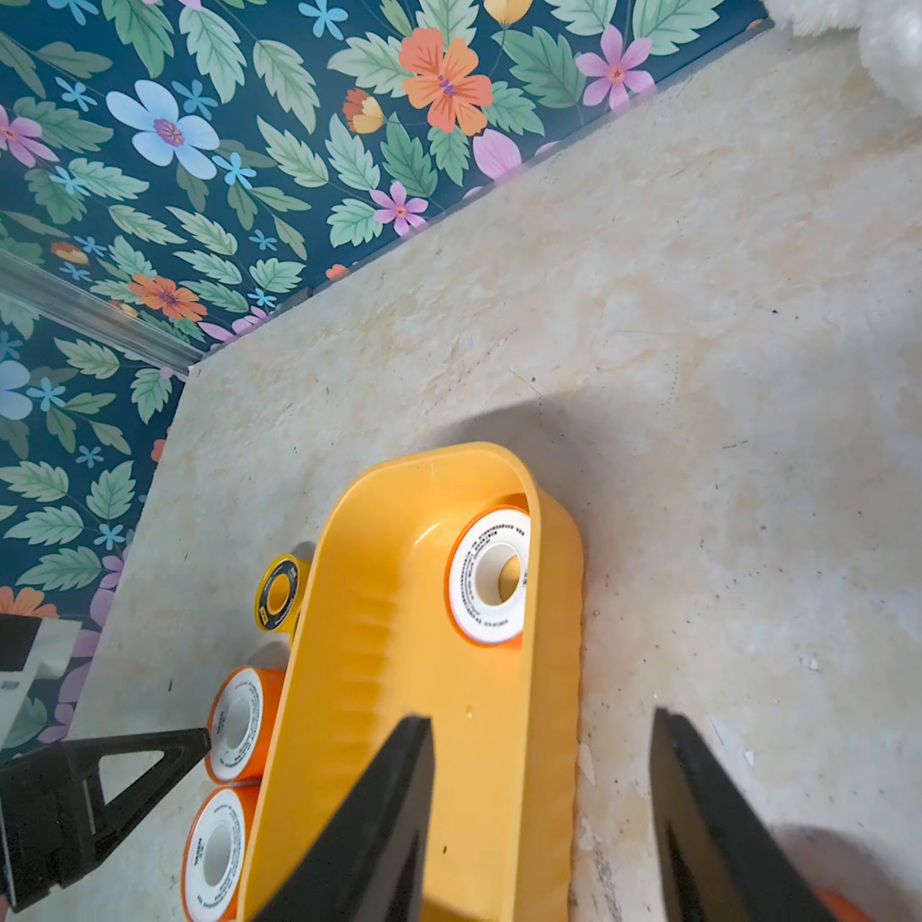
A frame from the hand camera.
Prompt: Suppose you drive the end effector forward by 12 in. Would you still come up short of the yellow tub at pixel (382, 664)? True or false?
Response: False.

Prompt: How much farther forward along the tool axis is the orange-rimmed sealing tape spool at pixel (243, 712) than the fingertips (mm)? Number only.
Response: 190

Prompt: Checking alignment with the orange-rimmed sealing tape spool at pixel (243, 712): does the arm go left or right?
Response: left

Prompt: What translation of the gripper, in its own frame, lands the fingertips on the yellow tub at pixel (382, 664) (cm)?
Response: left by 8.9, down by 16.7 and forward by 16.8

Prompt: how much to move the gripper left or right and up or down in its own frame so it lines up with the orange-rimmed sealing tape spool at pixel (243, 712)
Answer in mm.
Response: left by 204 and down by 237

